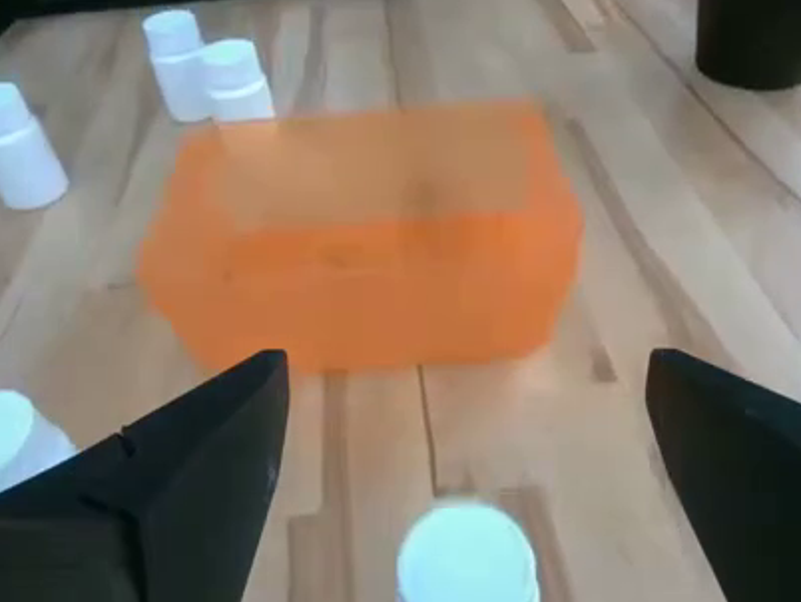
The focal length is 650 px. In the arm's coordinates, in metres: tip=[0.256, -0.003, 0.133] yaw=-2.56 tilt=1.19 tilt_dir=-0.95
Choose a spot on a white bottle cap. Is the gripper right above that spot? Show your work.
White bottle cap: at (469, 563)
Going straight down, the gripper lands at: (497, 580)
Gap right in the image ≈ -0.007 m
Gap up in the image ≈ 0.006 m
Image right, in the arm's axes = (cos(yaw), sin(yaw)) = (cos(-2.56), sin(-2.56)) = (-0.836, -0.549)
Image up, in the arm's axes = (-sin(yaw), cos(yaw)) = (0.549, -0.836)
Move = gap right × image right + gap up × image up = -0.007 × (-0.836, -0.549) + 0.006 × (0.549, -0.836) = (0.009, -0.001) m
New position = tip + move = (0.256, -0.003) + (0.009, -0.001) = (0.265, -0.004) m
Length of the move = √(0.009² + (-0.001)²) = 0.009 m
Lined up (within 0.02 m)? 0.009 < 0.02, so yes
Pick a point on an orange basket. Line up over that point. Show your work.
Orange basket: at (367, 234)
Going straight down, the gripper lands at: (497, 580)
Gap right in the image ≈ -0.059 m
Gap up in the image ≈ 0.225 m
Image right, in the arm's axes = (cos(yaw), sin(yaw)) = (cos(-2.56), sin(-2.56)) = (-0.836, -0.549)
Image up, in the arm's axes = (-sin(yaw), cos(yaw)) = (0.549, -0.836)
Move = gap right × image right + gap up × image up = -0.059 × (-0.836, -0.549) + 0.225 × (0.549, -0.836) = (0.173, -0.156) m
New position = tip + move = (0.256, -0.003) + (0.173, -0.156) = (0.429, -0.159) m
Length of the move = √(0.173² + (-0.156)²) = 0.233 m
Lined up already (within 0.02 m)? 0.233 ≥ 0.02, so no
